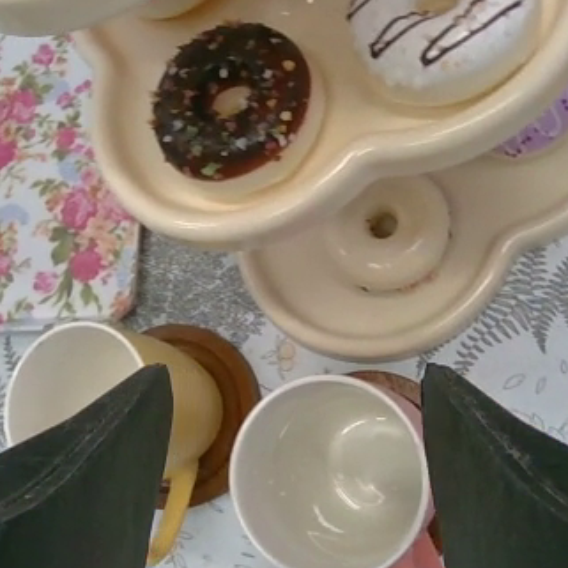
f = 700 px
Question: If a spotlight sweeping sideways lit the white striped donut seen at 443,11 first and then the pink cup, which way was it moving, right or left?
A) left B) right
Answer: A

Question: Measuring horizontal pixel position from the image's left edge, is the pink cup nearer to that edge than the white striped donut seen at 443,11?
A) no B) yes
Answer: B

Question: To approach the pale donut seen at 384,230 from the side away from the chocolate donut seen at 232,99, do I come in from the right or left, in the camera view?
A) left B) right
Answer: B

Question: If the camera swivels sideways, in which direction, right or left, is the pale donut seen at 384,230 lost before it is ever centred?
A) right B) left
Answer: B

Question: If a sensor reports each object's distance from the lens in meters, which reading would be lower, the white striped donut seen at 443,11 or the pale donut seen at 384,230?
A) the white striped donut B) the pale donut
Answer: A

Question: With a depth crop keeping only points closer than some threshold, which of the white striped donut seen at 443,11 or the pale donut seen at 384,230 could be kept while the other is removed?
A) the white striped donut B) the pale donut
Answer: A

